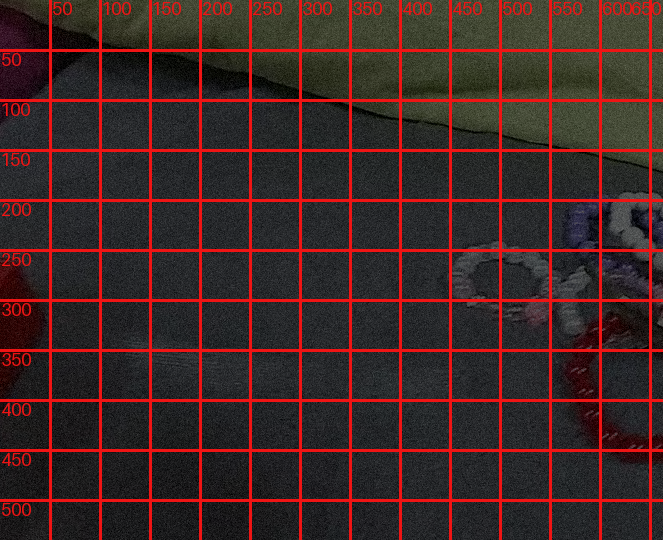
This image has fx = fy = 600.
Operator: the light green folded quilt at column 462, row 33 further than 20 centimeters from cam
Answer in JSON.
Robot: {"answer": true}
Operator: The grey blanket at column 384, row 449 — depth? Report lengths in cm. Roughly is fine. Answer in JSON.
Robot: {"answer_cm": 17}
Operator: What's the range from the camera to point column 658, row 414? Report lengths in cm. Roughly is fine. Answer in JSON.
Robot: {"answer_cm": 18}
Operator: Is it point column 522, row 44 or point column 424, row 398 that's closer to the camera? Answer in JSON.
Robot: {"answer": "point column 424, row 398"}
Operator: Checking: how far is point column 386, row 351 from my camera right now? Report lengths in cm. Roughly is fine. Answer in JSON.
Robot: {"answer_cm": 21}
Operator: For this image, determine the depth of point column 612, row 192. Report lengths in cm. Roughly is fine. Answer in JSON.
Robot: {"answer_cm": 30}
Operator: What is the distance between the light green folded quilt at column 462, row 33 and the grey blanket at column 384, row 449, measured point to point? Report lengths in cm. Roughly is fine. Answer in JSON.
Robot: {"answer_cm": 26}
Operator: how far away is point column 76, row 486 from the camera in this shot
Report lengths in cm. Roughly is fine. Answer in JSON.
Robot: {"answer_cm": 17}
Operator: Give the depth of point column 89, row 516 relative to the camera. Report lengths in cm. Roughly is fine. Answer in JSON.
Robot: {"answer_cm": 16}
